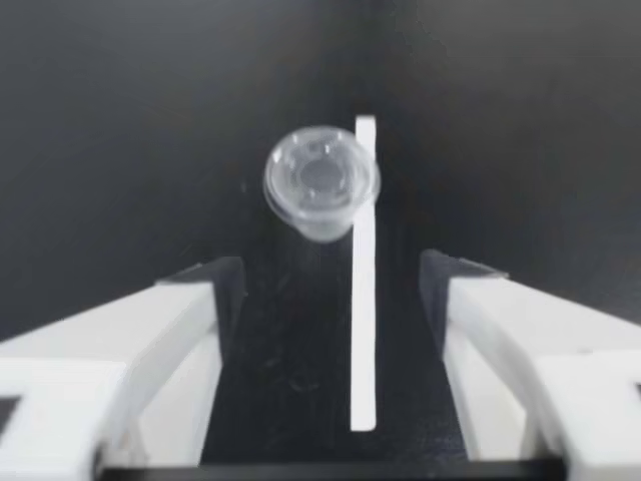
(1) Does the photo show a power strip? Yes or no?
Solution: no
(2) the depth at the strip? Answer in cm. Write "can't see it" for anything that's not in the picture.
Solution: About 26.0 centimetres.
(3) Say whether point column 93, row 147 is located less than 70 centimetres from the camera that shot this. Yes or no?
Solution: yes
